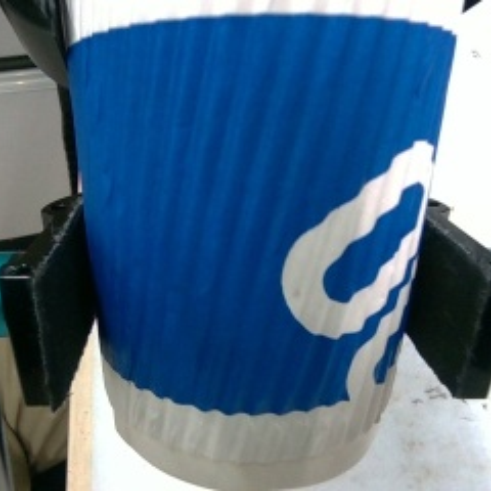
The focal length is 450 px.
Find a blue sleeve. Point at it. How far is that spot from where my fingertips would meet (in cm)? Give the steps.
Where the fingertips would meet: pixel (239, 278), depth ≈ 11.2 cm
Blue sleeve: pixel (262, 215), depth ≈ 6.6 cm
Forward = object depth − fingertip depth = 6.6 − 11.2 = -4.6 cm
Right of the fingertips ≈ 0.0 cm
Down from the fingertips ≈ -1.3 cm
Total distance = √(forward² + right² + down²) = √((-4.6)² + 0.0² + (-1.3)²) = 4.8 cm
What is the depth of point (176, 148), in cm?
6.6
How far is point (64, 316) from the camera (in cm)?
8.6
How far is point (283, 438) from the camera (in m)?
0.080
